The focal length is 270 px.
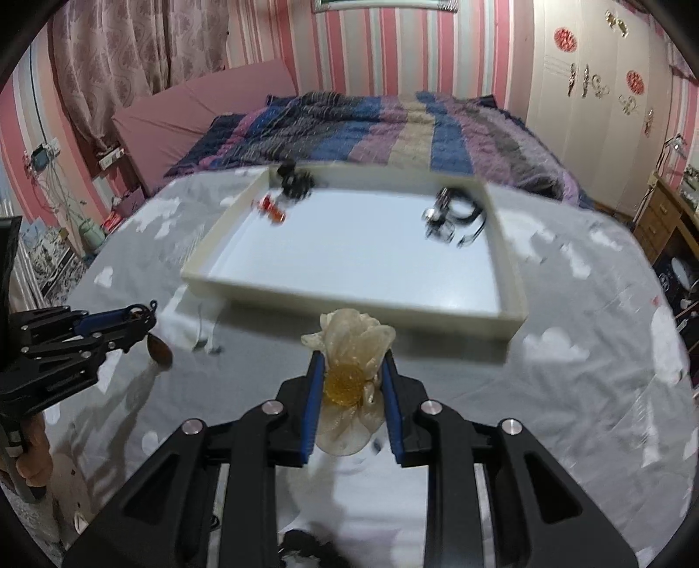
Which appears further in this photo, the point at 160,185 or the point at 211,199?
the point at 160,185

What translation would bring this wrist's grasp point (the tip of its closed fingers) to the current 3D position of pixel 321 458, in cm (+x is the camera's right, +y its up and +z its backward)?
(-2.1, -8.3, -3.1)

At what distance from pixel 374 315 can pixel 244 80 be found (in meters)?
2.414

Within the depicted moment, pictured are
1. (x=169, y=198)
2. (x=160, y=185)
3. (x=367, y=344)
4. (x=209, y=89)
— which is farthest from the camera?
(x=209, y=89)

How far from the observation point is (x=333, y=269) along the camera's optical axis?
0.275 meters

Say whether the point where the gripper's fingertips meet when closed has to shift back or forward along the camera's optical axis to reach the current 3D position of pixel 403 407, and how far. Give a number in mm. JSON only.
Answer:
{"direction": "back", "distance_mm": 55}

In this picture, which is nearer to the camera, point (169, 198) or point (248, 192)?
point (248, 192)

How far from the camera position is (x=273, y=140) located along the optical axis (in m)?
1.202

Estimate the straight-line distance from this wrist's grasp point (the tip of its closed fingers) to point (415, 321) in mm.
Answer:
99

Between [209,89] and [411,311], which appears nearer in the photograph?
[411,311]

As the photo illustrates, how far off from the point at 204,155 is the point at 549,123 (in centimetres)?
246.1

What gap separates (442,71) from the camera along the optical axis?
1813mm

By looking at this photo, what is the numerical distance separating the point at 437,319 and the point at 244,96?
2336 mm

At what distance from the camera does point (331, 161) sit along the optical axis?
969 mm

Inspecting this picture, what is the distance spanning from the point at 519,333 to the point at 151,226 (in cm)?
55.8

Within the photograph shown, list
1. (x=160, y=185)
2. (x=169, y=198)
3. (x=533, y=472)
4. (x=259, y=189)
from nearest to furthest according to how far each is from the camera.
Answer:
1. (x=533, y=472)
2. (x=259, y=189)
3. (x=169, y=198)
4. (x=160, y=185)

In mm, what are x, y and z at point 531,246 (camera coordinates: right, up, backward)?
(228, 51, -280)

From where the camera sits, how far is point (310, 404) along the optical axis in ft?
0.256

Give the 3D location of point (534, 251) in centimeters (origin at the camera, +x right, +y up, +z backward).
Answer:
(22.7, 4.3, -27.3)

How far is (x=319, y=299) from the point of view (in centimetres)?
21.5

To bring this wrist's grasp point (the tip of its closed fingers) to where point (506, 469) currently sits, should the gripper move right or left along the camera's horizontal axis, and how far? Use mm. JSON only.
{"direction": "right", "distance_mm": 37}

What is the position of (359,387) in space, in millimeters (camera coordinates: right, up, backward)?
(4, -43, -109)

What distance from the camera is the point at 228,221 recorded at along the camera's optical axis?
0.313 meters

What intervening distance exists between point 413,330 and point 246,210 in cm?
27.7

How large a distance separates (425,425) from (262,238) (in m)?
0.299

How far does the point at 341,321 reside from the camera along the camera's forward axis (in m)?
0.120

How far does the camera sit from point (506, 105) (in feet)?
6.040
